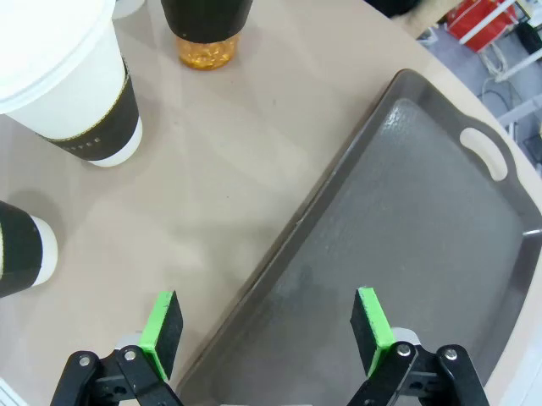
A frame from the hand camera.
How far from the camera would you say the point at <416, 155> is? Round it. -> 29 centimeters
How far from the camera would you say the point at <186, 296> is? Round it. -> 23 centimeters
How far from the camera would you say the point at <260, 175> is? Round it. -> 26 centimeters
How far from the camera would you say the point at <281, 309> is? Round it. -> 24 centimeters
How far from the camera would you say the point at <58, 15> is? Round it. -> 8 centimeters
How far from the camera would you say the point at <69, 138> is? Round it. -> 15 centimeters
